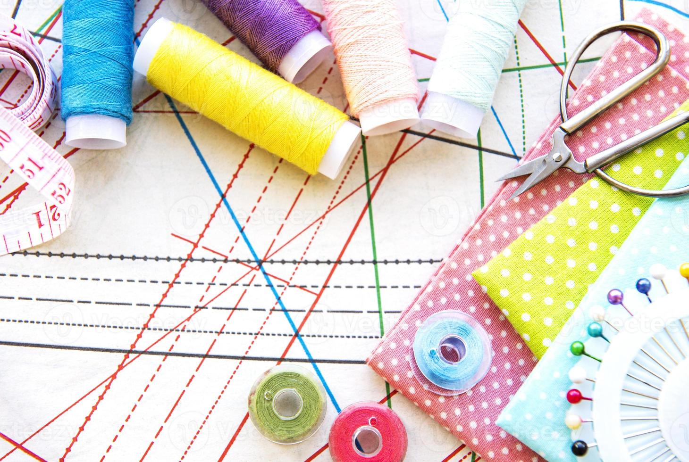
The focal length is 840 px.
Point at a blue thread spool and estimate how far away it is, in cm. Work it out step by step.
Pixel: (450, 353)
Endpoints: (435, 393), (464, 314)
Span in the image = sqrt((464 - 435)^2 + (393 - 314)^2) = 84 px
Real span: about 2.2 cm
Depth = focal length * real span / span in the image = 840 * 2.2 / 84 = 22.0 cm
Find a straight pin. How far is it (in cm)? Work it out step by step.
Pixel: (644, 350)
Endpoints: (606, 322), (669, 369)
Span in the image = sqrt((669 - 606)^2 + (369 - 322)^2) = 79 px
Real span: about 1.9 cm
Depth = focal length * real span / span in the image = 840 * 1.9 / 79 = 20.2 cm
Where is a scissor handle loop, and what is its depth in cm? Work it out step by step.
Pixel: (622, 88)
Endpoints: (560, 125), (658, 30)
Span in the image = sqrt((658 - 560)^2 + (125 - 30)^2) = 136 px
Real span: about 3.5 cm
Depth = focal length * real span / span in the image = 840 * 3.5 / 136 = 21.6 cm
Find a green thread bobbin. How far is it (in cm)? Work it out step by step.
Pixel: (287, 404)
Endpoints: (287, 364), (287, 443)
Span in the image = 443 - 364 = 79 px
Real span: about 2.0 cm
Depth = focal length * real span / span in the image = 840 * 2.0 / 79 = 21.3 cm
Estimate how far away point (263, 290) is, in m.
0.229
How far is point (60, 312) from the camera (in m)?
0.231
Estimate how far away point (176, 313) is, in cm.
23.0
